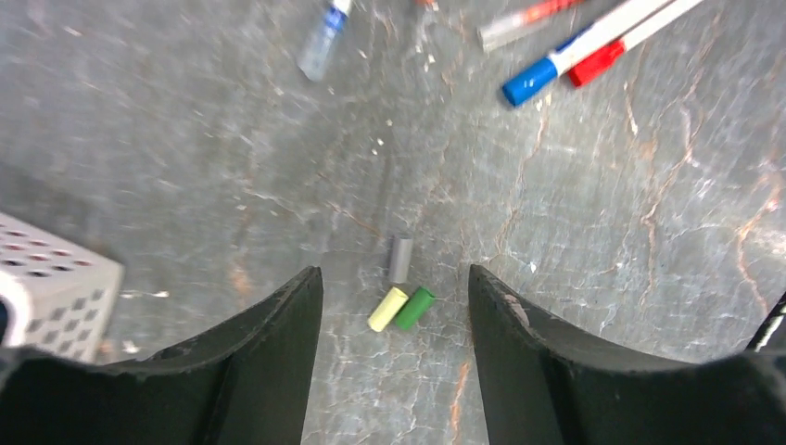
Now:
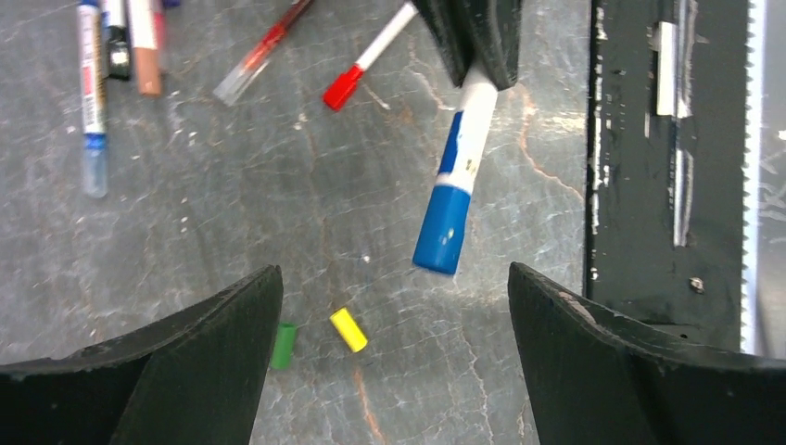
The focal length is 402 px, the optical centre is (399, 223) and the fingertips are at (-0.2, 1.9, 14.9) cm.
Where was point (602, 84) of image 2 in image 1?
out of view
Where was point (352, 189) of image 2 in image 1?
[557, 196]
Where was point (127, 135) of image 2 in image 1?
[366, 28]
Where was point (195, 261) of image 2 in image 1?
[370, 189]
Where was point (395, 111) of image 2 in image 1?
[640, 140]
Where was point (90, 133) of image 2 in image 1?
[335, 8]
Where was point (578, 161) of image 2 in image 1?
[784, 278]
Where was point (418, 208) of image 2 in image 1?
[607, 244]
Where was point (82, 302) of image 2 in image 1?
[245, 174]
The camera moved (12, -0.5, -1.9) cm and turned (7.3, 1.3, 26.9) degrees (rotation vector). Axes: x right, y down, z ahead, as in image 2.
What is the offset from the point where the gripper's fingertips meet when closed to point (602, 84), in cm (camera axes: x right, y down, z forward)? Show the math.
Same point in image 1: out of view, so can't triangulate
Estimated depth ≈ 29.6 cm
Right of the camera ≈ 15.1 cm
Down from the camera ≈ -10.3 cm
From the fingertips = (right, down, depth) - fingertips = (15.1, -10.3, 29.6) - (-0.2, 1.9, 14.9) = (15.3, -12.2, 14.7) cm
Would the fingertips close on that exact spot? no
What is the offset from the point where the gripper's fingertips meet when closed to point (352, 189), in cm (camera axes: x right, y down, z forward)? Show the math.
Same point in image 1: (557, 196)
Lens distortion: small
Without the rotation = (557, 196) rotated by (-7.3, -1.3, -26.9) degrees = (528, 180)
Parallax in x = 528 - 352 = 176 px
Pixels from centre = 528 - 399 = 129 px
Depth = (focal length · move right - pixels from centre · move ahead) / parallax = (402 · 12 - 129 · (-1.9)) / 176 = (4824 - (-245.1)) / 176 = 5069.1 / 176 = 28.8 cm
Right of the camera = (x - centre x) · depth / focal length = (352 - 399) · 28.8 / 402 = -3.4 cm
Down from the camera = (y - centre y) · depth / focal length = (189 - 223) · 28.8 / 402 = -2.4 cm
From the fingertips = (right, down, depth) - fingertips = (-3.4, -2.4, 28.8) - (-0.2, 1.9, 14.9) = (-3.2, -4.3, 13.9) cm
Would the fingertips close on that exact spot? no
